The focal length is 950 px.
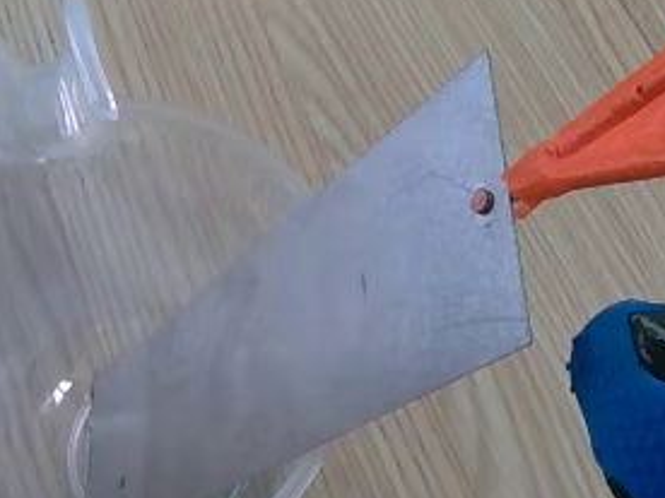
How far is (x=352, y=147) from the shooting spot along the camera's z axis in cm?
27.9

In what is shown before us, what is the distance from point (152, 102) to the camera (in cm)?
28.6

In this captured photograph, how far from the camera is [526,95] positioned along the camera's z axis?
287 millimetres

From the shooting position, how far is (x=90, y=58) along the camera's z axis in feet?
0.941

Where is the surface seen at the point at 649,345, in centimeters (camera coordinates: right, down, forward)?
(3.4, 1.0, 10.2)

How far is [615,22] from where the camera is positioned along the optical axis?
0.975 ft

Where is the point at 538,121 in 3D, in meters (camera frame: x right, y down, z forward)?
(0.060, -0.037, 0.284)

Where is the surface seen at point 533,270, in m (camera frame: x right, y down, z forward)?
(0.055, 0.006, 0.264)

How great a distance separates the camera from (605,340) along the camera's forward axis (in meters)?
0.109

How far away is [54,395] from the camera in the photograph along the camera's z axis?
24.8cm

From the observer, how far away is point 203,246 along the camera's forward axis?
0.266 metres

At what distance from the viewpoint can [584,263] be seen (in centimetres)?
26.5
